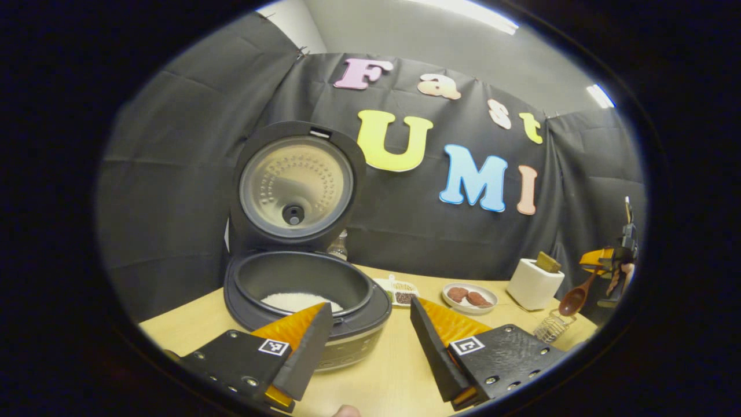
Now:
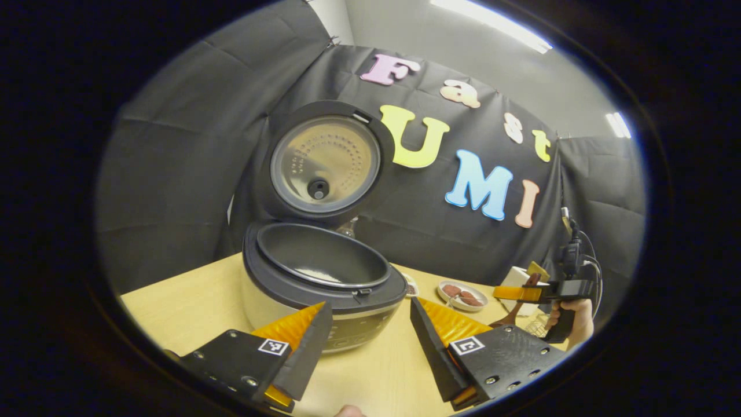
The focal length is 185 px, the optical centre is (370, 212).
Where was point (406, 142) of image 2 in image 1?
[389, 145]
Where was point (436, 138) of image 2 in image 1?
[420, 136]
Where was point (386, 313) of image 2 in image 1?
[369, 336]
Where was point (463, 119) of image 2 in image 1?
[446, 112]
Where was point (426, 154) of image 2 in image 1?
[413, 155]
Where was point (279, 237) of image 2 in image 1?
[262, 266]
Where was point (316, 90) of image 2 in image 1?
[291, 105]
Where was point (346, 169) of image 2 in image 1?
[318, 190]
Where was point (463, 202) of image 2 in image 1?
[459, 199]
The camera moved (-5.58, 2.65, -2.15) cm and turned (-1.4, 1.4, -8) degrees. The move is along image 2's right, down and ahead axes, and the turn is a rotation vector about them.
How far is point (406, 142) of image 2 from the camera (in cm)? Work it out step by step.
In image 1: (389, 145)
Lens distortion: too large to triangulate
Estimated depth ≈ 86.9 cm
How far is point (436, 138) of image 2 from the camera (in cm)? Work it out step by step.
In image 1: (420, 136)
Lens distortion: too large to triangulate
Estimated depth ≈ 85.3 cm
